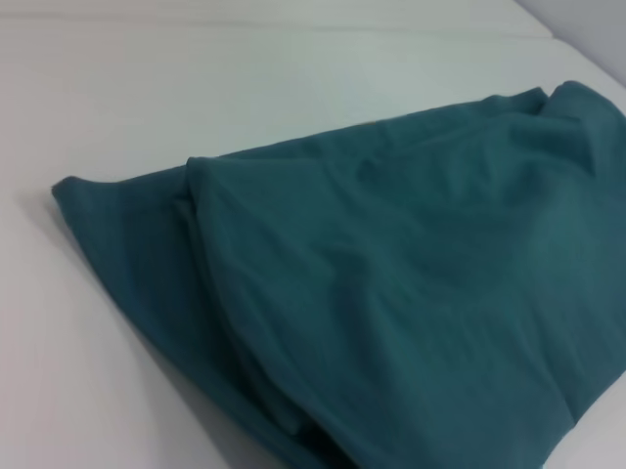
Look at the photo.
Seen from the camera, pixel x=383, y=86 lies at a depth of 20.6 inches.
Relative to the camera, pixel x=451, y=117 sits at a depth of 20.6 inches.
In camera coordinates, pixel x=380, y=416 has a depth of 10.5 inches.
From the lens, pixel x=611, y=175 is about 19.5 inches away.
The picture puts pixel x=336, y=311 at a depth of 11.9 inches.
